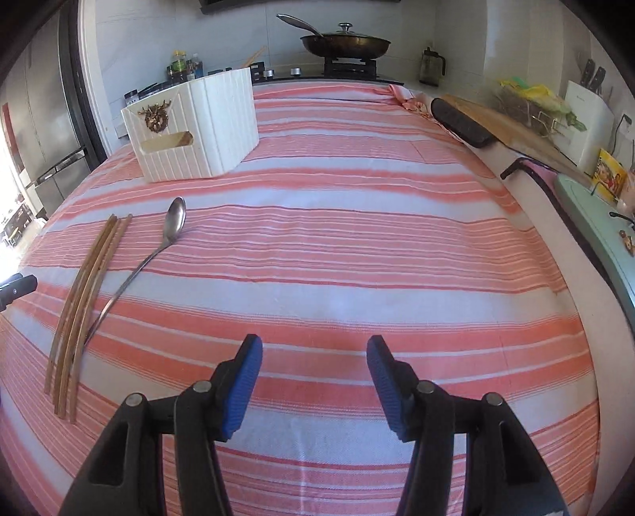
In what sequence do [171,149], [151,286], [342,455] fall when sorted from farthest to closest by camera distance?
1. [171,149]
2. [151,286]
3. [342,455]

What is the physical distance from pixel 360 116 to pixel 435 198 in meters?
0.296

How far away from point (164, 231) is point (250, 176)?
0.115 meters

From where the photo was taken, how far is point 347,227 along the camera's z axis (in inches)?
7.54

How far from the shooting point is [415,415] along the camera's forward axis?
64 millimetres

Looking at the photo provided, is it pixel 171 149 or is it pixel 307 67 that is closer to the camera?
pixel 171 149

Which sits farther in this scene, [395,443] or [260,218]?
[260,218]

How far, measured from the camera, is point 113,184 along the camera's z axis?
11.56 inches

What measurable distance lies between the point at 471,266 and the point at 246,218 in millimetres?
191

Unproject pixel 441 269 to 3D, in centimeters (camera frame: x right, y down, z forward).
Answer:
(9.3, -0.3, 16.0)

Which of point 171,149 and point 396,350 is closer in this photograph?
point 396,350

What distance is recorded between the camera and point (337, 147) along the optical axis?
289 mm

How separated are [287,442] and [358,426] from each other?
3.6 cm

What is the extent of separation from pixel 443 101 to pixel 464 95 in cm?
39.8

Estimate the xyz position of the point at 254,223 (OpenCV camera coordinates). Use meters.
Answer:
(-0.050, -0.043, 0.199)

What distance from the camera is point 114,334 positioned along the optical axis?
0.432ft

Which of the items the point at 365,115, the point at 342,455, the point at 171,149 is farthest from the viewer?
the point at 365,115

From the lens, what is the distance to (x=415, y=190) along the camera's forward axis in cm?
22.2

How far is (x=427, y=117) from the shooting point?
1.413 feet

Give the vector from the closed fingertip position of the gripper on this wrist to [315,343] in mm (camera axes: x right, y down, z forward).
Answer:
(0, 2, 3)

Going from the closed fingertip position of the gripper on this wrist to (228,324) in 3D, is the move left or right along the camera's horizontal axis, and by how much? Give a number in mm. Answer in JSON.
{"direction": "left", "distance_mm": 53}

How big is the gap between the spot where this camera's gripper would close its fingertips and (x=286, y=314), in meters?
0.027

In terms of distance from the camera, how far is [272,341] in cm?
13.4

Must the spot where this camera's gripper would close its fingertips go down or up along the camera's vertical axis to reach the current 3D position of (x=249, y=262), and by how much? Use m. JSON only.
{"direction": "up", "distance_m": 0.045}

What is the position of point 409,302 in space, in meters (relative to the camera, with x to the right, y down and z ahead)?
(0.061, 0.018, 0.146)

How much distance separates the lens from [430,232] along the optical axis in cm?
18.5

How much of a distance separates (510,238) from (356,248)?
154 mm
